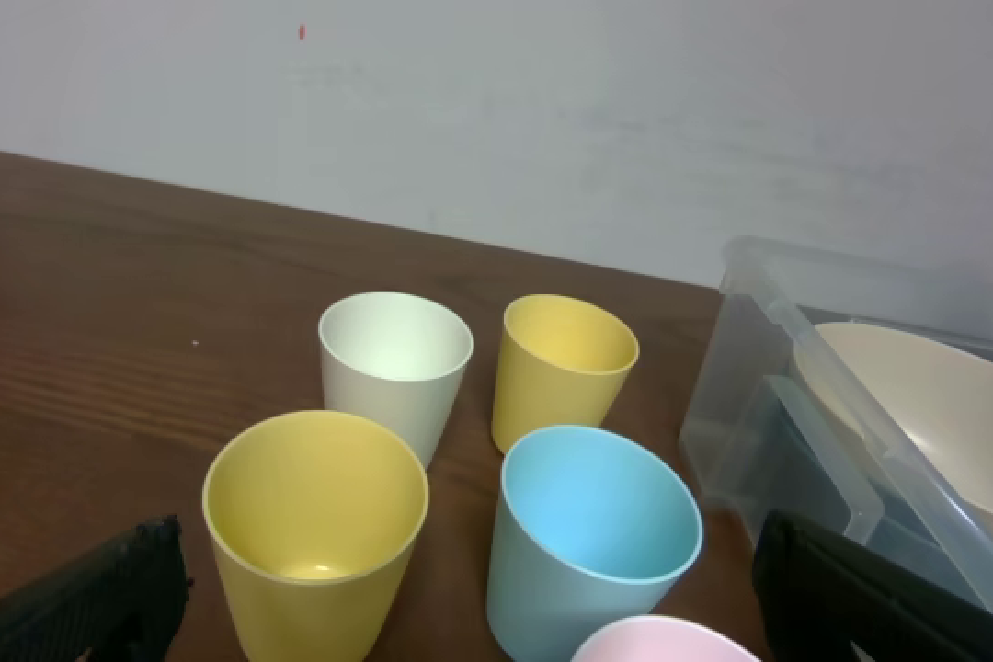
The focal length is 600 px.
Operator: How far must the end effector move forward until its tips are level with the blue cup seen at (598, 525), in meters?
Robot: 0.134 meters more.
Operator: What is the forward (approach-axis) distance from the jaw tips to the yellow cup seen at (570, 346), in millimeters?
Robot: Looks like 247 millimeters.
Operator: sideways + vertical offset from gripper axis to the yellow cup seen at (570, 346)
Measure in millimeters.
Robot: It's 68 millimeters right and 93 millimeters down.
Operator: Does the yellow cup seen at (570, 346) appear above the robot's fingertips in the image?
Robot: Yes.
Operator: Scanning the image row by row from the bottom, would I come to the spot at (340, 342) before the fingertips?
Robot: No.
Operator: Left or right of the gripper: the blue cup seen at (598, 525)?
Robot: From what I can see, right.
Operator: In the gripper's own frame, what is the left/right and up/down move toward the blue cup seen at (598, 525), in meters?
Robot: Shift 0.064 meters right and 0.126 meters down.
